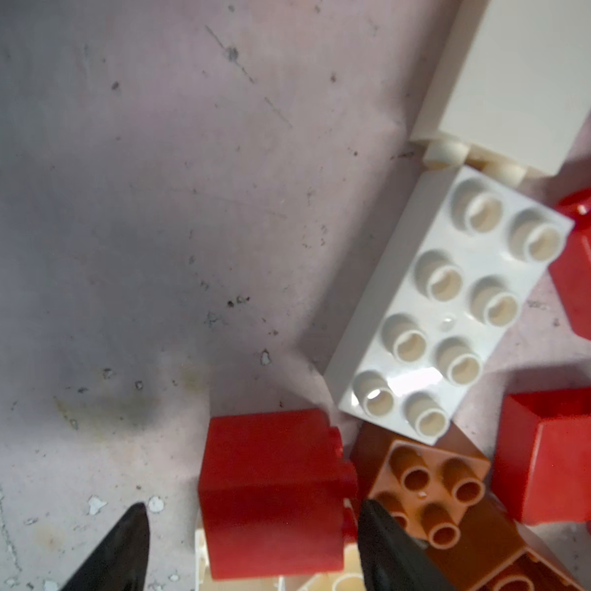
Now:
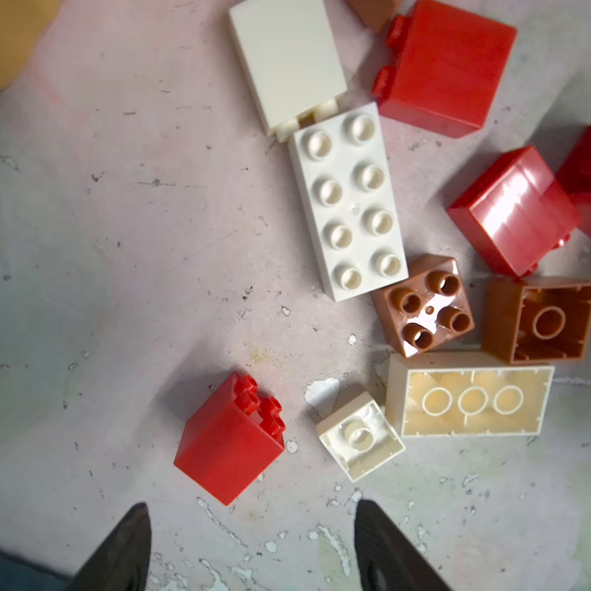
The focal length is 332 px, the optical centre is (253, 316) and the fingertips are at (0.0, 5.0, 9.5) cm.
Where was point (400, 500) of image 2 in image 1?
out of view
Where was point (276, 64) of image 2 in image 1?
[505, 69]
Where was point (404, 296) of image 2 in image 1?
[414, 467]
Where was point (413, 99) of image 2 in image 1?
out of view
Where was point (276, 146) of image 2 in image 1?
[411, 160]
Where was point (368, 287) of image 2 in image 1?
[387, 423]
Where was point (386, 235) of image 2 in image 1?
[456, 385]
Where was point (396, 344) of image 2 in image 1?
[358, 498]
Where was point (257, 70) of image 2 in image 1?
[478, 54]
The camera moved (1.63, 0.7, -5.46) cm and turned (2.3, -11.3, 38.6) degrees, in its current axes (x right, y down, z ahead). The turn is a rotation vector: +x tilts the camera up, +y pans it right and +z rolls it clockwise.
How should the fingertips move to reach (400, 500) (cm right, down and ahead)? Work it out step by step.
In image 1: out of view, so can't triangulate
Estimated depth ≈ 18.9 cm
Right of the camera ≈ 8.4 cm
Down from the camera ≈ 9.7 cm
Offset = (right, down, depth) - fingertips = (8.4, 9.7, 18.9) - (0.0, 5.0, 9.5) = (8.4, 4.7, 9.4) cm
If I closed now, would that point be between the fingertips? no
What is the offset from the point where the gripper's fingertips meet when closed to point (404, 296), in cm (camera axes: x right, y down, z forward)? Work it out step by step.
In image 1: (414, 467)
Lens distortion: small
Without the rotation = (414, 467) rotated by (-2.3, 11.3, -38.6) degrees = (582, 326)
Shift in x = 582 - 404 = 178 px
Pixels from centre = 582 - 253 = 329 px
Depth = (focal length × move right - pixels from centre × move ahead) / shift = (332 × 1.63 - 329 × (-5.46)) / 178 = (541.16 - (-1796.34)) / 178 = 2337.5 / 178 = 13.1 cm
Right of the camera = (x - centre x) × depth / focal length = (404 - 253) × 13.1 / 332 = 6.0 cm
Down from the camera = (y - centre y) × depth / focal length = (296 - 316) × 13.1 / 332 = -0.8 cm
Offset = (right, down, depth) - fingertips = (6.0, -0.8, 13.1) - (0.0, 5.0, 9.5) = (6.0, -5.8, 3.6) cm
If I closed now, would that point be between the fingertips? no
